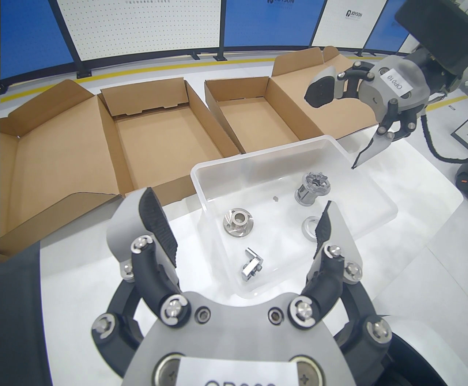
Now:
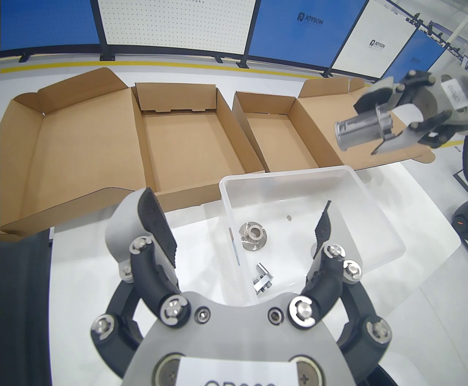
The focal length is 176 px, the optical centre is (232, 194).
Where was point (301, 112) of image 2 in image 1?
[277, 90]
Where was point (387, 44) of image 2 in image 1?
[364, 12]
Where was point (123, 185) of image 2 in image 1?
[93, 189]
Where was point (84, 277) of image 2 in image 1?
[73, 287]
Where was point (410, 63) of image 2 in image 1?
[391, 28]
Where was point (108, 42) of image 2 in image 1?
[82, 59]
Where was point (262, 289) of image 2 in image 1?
[252, 273]
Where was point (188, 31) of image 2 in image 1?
[159, 33]
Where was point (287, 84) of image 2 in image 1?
[268, 69]
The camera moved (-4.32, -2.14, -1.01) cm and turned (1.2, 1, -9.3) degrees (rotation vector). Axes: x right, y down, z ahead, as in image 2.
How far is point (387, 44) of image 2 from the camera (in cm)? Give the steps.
Match in image 1: (364, 12)
Lens distortion: too large to triangulate
Depth ≈ 216.3 cm
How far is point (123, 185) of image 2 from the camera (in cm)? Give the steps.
Match in image 1: (93, 189)
Lens distortion: too large to triangulate
Depth ≈ 28.0 cm
